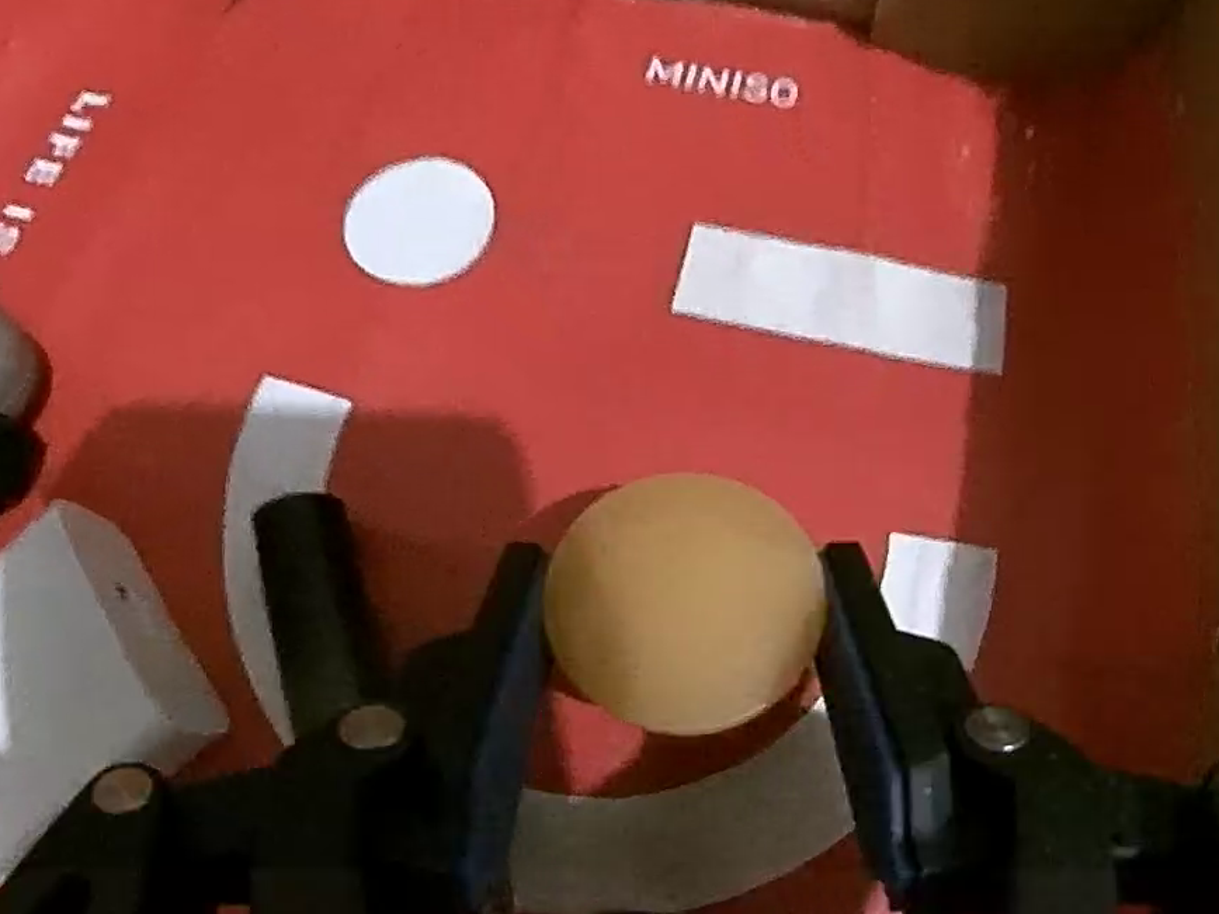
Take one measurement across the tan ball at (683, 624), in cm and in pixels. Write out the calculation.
Real span: about 3.5 cm
Edge pixels: (683, 473), (683, 736)
Span in pixels = 736 - 473 = 263 px
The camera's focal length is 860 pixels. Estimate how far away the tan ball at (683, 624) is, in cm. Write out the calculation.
Depth = focal length * real span / span in pixels = 860 * 3.5 / 263 = 11.4 cm
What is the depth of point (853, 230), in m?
0.172
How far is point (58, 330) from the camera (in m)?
0.157
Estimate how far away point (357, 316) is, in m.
0.160
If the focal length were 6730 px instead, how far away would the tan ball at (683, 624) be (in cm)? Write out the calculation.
Depth = focal length * real span / span in pixels = 6730 * 3.5 / 263 = 89.6 cm
